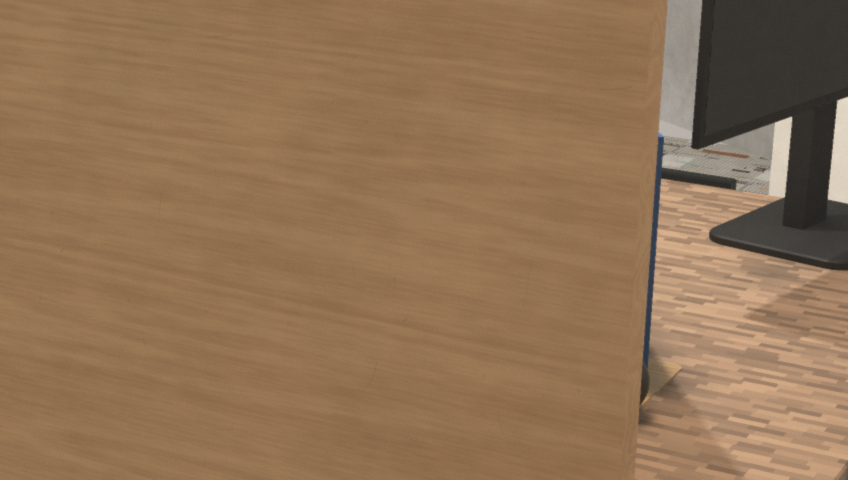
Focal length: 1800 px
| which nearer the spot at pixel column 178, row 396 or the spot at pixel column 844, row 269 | The spot at pixel column 178, row 396 |
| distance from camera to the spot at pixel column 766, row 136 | 5.9 meters |
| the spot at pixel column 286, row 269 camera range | 0.9 meters |
